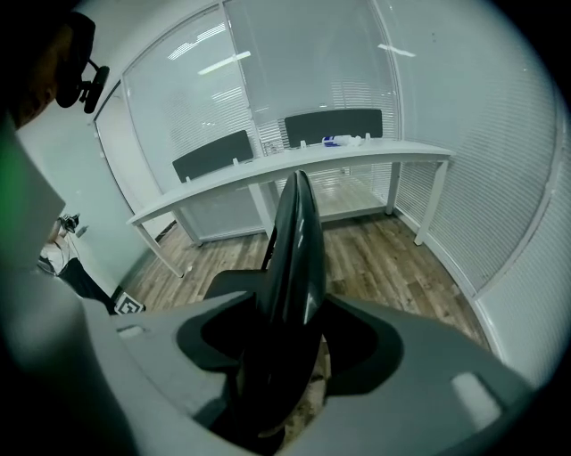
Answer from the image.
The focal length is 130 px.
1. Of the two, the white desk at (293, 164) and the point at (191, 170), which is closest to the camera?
white desk at (293, 164)
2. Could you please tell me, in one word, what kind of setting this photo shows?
Office
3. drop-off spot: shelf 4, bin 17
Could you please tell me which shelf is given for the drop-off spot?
The drop-off spot is on shelf 4.
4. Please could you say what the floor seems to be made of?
The floor seems to be made of wood or wood-effect planks.
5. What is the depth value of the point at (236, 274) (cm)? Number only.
57.1
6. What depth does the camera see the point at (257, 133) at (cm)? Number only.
92.0
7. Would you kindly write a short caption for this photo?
A wide-angle gripper view of a long white table with dark panels behind it, beside glass partitions.
